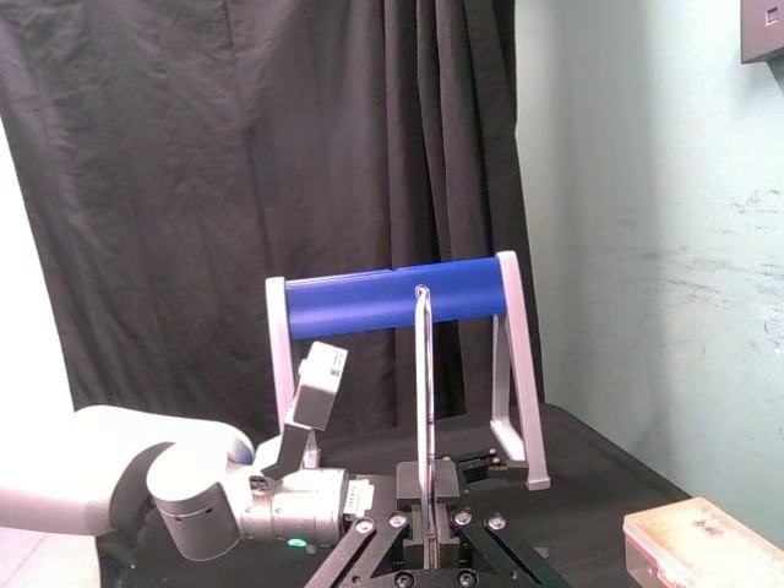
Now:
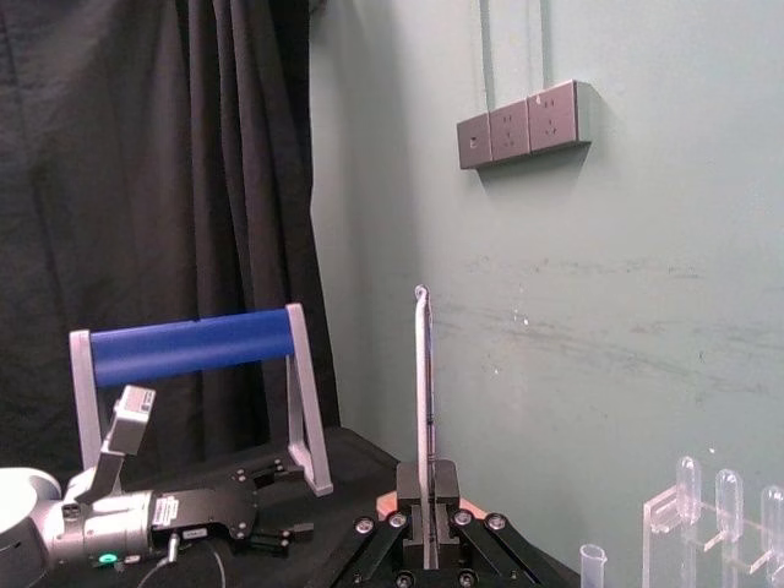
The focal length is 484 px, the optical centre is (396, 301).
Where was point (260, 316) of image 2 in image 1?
[466, 266]
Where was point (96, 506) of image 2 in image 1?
[285, 481]
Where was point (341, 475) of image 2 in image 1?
[558, 468]
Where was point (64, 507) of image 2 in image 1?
[251, 479]
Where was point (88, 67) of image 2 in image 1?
[290, 20]
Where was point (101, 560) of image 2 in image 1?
[289, 543]
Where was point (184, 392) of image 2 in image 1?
[377, 349]
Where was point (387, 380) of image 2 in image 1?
[600, 351]
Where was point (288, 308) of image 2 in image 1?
[499, 256]
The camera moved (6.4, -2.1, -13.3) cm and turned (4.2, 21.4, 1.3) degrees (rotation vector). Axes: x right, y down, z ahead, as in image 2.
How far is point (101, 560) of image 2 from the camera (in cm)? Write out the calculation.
Same point in image 1: (289, 543)
Lens distortion: small
Corrected for the turn = (289, 543) rotated by (-4.2, -21.4, -1.3) degrees = (68, 644)
Disparity in y = 644 - 560 = 84 px
Pixels from centre = 644 - 301 = 343 px
Depth = (focal length * move down - pixels from centre * move ahead) / disparity = (484 * (-2.1) - 343 * (-13.3)) / 84 = (-1016.4 - (-4561.9)) / 84 = 3545.5 / 84 = 42.2 cm
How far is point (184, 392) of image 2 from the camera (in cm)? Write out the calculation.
Same point in image 1: (377, 349)
Lens distortion: small
Corrected for the turn = (377, 349) rotated by (-4.2, -21.4, -1.3) degrees = (184, 394)
Disparity in y = 394 - 392 = 2 px, too small to triangulate
Depth by eye ~ 119.3 cm
